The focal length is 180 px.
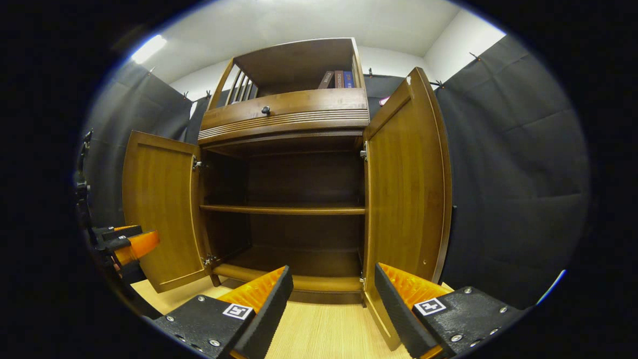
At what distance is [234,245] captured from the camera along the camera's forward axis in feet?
2.226

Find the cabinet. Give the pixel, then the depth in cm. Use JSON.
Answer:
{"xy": [287, 114], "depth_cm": 47.2}

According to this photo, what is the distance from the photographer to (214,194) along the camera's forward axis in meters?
0.578

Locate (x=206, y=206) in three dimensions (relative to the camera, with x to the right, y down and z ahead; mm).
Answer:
(-384, 100, 490)

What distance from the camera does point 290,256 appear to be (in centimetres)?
69.8

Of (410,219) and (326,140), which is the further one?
(326,140)

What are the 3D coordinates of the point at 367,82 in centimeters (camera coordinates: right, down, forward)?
(33.2, -79.7, 103.0)

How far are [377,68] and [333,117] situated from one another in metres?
1.345

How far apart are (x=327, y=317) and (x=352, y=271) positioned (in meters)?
0.213

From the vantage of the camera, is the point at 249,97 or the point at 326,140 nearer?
the point at 326,140

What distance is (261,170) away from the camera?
2.660ft

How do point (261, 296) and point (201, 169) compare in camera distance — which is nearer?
point (261, 296)

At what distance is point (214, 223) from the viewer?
0.571 m

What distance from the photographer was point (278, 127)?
1.535 feet

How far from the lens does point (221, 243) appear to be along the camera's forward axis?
59.0cm

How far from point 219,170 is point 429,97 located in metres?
0.706

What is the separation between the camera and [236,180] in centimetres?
73.0

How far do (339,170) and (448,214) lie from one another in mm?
633
